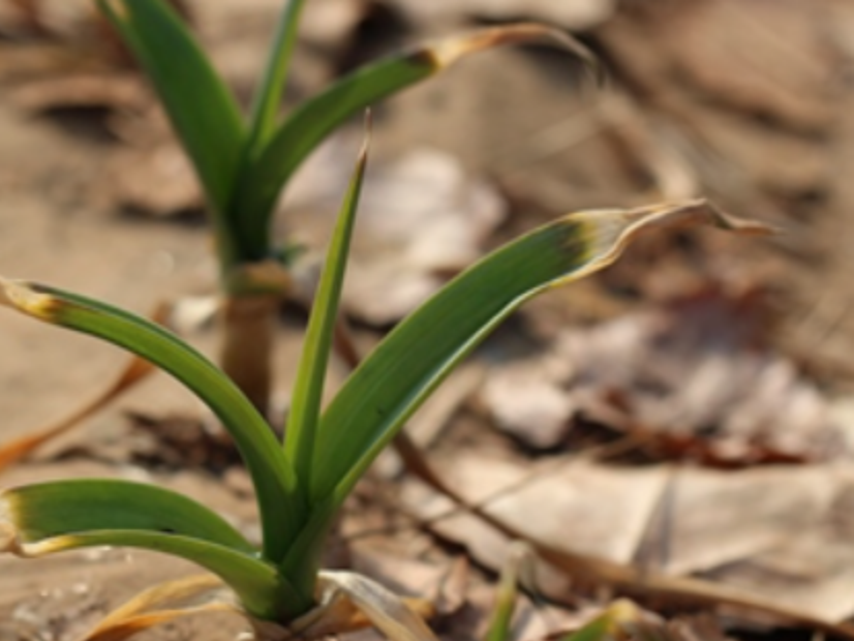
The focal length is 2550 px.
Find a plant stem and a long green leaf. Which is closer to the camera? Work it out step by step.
Plant stem: at (251, 344), depth: about 71.5 cm
Long green leaf: at (453, 342), depth: about 57.9 cm
Comparison: 57.9 < 71.5
Closer to the camera: long green leaf
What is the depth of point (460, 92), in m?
0.955
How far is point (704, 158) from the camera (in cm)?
94.6
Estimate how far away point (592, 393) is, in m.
0.785
